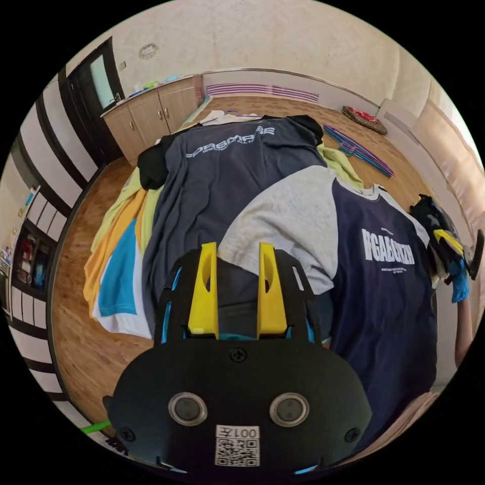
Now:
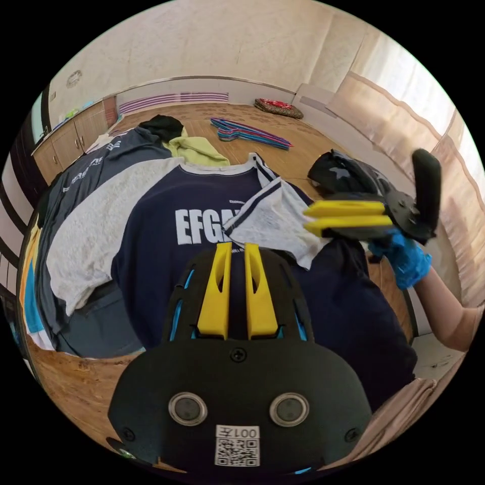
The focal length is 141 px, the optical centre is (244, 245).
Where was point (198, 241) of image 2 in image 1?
[371, 258]
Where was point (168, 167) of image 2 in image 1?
[330, 178]
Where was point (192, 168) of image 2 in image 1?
[345, 185]
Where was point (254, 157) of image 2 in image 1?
[379, 186]
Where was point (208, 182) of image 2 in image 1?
[365, 206]
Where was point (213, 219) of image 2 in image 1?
[376, 242]
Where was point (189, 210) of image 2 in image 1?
[365, 231]
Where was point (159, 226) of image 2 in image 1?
[353, 239]
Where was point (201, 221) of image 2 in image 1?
[370, 241]
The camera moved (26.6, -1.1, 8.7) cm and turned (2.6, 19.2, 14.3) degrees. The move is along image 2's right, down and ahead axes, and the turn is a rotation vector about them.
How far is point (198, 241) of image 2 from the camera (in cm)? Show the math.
In image 1: (371, 258)
Lens distortion: too large to triangulate
Depth ≈ 23.2 cm
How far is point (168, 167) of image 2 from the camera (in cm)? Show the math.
In image 1: (330, 178)
Lens distortion: too large to triangulate
Depth ≈ 30.4 cm
